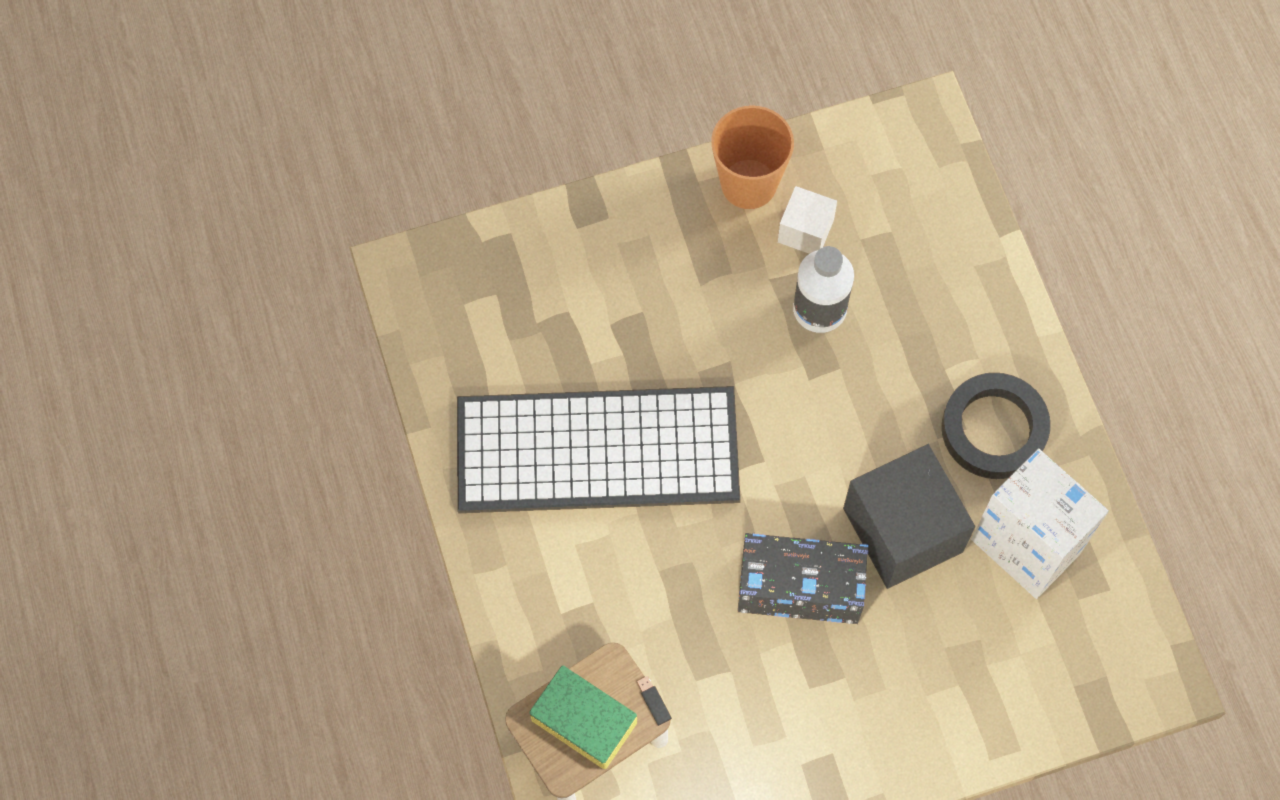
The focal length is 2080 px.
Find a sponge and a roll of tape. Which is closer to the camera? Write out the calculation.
Sponge: pixel (583, 717), depth: about 201.5 cm
Roll of tape: pixel (1009, 392), depth: about 223.7 cm
Depths: 201.5 < 223.7
Answer: sponge
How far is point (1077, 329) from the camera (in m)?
3.185
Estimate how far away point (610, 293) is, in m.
2.305
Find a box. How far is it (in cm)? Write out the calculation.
Location: (908, 516)
Opposite edges: (881, 466), (935, 565)
Apparent span = sqrt((935 - 881)^2 + (565 - 466)^2) = 113 px
Real span: about 12.0 cm
Depth = focal length * real span / apparent span = 2080 * 12.0 / 113 = 220.9 cm
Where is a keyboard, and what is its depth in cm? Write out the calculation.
Location: (597, 449)
Opposite edges: (457, 454), (736, 444)
Apparent span = sqrt((736 - 457)^2 + (454 - 444)^2) = 279 px
Real span: about 29.9 cm
Depth = focal length * real span / apparent span = 2080 * 29.9 / 279 = 222.9 cm
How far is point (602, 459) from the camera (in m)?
2.219
